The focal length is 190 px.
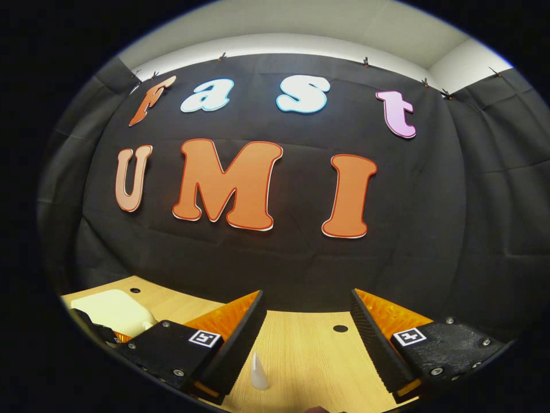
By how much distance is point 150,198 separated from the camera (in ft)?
1.93

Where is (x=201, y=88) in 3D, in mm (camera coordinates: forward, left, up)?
(613, 361, 595)

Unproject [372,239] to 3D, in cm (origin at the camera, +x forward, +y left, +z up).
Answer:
(55.2, -32.6, -12.7)

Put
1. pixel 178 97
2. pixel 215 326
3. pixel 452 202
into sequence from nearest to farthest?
pixel 215 326 → pixel 452 202 → pixel 178 97

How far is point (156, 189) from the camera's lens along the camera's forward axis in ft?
1.93

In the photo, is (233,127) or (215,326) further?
(233,127)

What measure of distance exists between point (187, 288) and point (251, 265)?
32.8 cm

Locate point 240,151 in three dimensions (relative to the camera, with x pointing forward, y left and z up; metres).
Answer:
(0.565, 0.114, 0.198)

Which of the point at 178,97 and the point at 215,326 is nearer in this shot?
the point at 215,326

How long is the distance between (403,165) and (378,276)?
489 mm

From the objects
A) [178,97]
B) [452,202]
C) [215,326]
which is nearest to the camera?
[215,326]

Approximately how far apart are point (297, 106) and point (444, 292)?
1.17 metres

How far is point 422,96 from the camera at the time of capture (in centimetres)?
53.2

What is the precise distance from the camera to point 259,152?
563 mm

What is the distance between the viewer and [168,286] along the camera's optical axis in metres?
0.63

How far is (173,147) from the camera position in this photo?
590mm

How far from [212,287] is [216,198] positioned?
37.9 cm

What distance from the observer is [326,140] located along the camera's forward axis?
0.56 metres

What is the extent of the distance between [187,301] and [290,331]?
16.96 inches

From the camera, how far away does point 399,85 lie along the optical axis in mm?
545

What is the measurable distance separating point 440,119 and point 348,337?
3.729 ft

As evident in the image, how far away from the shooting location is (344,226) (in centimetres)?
55.2
